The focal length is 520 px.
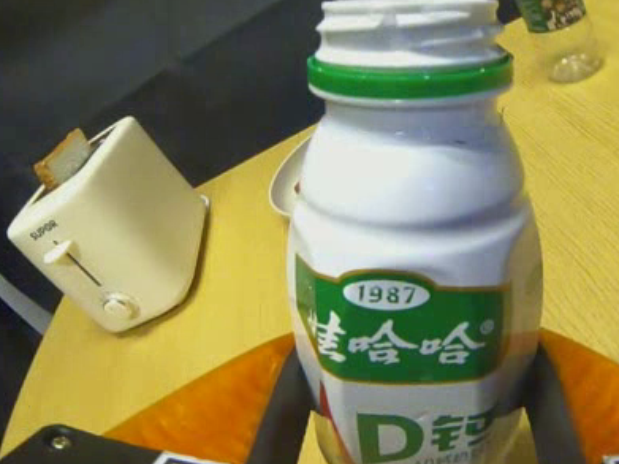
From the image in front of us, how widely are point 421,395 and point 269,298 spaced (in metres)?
0.297

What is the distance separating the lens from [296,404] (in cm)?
12.2

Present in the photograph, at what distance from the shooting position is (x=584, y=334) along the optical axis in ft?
0.692

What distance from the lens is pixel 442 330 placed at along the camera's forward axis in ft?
0.311

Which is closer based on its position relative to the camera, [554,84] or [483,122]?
[483,122]

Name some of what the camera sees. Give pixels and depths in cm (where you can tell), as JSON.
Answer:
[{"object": "plate", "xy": [287, 179]}, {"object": "orange coaster", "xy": [219, 407], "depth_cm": 11.2}, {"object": "white toaster", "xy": [111, 225], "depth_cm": 41.3}]

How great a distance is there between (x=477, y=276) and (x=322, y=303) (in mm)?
30

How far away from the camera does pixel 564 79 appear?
39.4 cm

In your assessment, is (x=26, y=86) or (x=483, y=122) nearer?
(x=483, y=122)

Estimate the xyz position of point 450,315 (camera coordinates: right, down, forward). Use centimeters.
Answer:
(2.5, 1.8, 9.3)

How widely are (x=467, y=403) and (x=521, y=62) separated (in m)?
0.483

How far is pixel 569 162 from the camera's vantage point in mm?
313

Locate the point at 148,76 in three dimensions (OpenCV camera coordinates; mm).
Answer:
(-237, -236, 680)

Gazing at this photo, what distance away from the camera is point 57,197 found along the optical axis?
0.392m

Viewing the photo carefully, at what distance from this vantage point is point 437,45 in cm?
7.8

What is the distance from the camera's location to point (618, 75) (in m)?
0.359

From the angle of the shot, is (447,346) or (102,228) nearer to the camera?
(447,346)

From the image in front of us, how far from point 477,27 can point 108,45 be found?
70.0 centimetres
